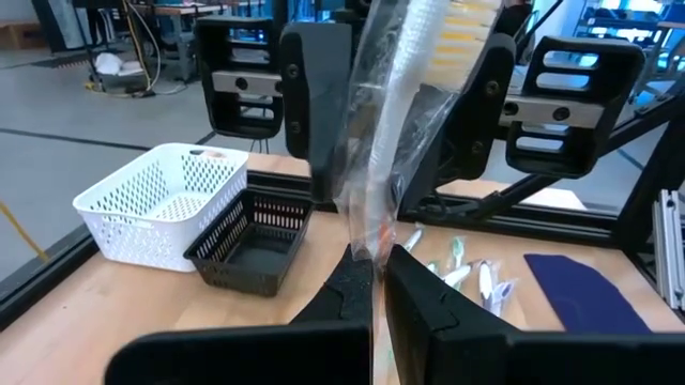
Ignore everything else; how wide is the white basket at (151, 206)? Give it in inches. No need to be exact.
6 in.

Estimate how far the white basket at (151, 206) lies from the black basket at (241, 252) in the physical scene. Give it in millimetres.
173 mm.

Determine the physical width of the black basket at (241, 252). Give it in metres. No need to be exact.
0.11 m.

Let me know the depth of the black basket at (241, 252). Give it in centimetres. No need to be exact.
46 cm.

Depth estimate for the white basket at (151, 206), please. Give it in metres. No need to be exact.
0.52 m.

